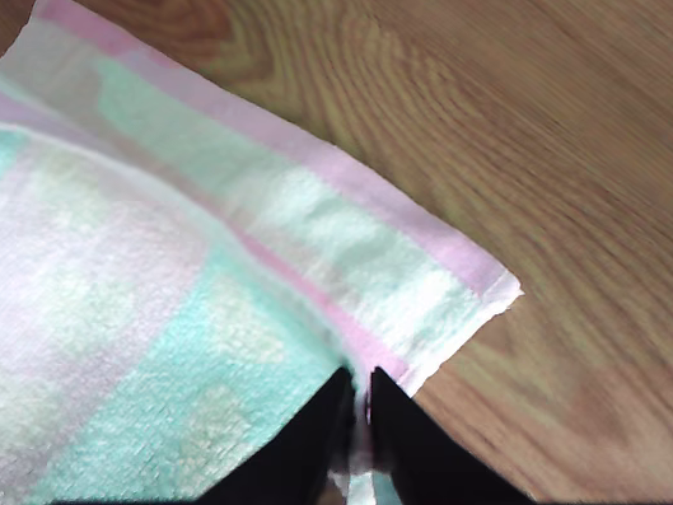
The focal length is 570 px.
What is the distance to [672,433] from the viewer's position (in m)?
0.147

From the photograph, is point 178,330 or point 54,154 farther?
point 54,154

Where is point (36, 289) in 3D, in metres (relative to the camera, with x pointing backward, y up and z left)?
(-0.197, -0.012, 0.101)

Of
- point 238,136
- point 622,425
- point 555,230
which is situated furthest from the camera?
point 238,136

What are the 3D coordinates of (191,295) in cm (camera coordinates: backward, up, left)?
(-18.4, -1.4, 4.6)

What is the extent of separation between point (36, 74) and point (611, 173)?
0.717ft

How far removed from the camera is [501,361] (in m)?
0.162

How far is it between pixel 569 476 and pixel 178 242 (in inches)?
5.35

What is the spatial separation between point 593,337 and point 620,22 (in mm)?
105

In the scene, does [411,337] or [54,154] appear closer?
[411,337]

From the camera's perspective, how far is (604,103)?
180 mm

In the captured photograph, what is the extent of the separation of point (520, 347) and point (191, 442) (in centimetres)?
9.9

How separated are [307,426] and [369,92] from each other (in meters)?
0.135

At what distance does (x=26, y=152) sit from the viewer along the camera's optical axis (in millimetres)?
217

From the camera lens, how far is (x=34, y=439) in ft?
0.588

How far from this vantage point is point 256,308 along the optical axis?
0.178 metres

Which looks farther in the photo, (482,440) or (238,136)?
(238,136)

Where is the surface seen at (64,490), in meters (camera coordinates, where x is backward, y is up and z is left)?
(-0.172, -0.071, 0.081)

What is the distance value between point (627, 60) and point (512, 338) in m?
0.098

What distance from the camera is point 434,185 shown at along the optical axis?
7.27 inches

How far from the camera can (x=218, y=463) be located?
0.166m

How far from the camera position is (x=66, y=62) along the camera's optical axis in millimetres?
236

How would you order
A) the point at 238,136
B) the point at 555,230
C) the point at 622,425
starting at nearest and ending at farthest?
the point at 622,425 → the point at 555,230 → the point at 238,136
